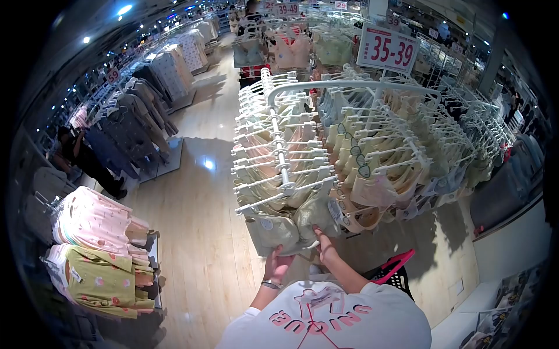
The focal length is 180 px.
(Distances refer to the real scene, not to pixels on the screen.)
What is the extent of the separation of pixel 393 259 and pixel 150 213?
7.827 feet

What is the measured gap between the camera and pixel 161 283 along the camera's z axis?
4.280 feet

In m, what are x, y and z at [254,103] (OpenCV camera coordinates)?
(-0.123, -0.328, 0.709)

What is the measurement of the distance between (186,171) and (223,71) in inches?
97.30

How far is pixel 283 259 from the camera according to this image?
20.72 inches

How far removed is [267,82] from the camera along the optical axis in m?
0.624

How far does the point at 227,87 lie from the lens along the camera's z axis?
2846 mm

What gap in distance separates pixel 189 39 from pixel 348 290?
4.032 m

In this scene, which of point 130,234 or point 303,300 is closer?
point 303,300

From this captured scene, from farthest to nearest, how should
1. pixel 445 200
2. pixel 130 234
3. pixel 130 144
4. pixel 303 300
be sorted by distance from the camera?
pixel 130 144 > pixel 130 234 > pixel 445 200 > pixel 303 300

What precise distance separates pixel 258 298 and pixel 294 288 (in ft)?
0.435

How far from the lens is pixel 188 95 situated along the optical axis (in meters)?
2.632

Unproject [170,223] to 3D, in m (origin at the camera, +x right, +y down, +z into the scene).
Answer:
(-1.247, 0.477, 1.668)

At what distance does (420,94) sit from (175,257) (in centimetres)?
240.7

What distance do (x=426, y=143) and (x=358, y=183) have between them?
1.378 feet

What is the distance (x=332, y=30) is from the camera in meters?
1.143

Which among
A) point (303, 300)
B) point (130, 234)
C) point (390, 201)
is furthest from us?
point (130, 234)

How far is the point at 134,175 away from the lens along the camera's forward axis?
186.0cm

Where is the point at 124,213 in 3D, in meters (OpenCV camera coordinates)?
(-1.332, 0.275, 1.036)

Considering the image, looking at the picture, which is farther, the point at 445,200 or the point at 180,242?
the point at 180,242

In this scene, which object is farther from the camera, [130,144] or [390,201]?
[130,144]

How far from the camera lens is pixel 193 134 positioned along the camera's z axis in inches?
85.83

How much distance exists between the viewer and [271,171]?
587 millimetres
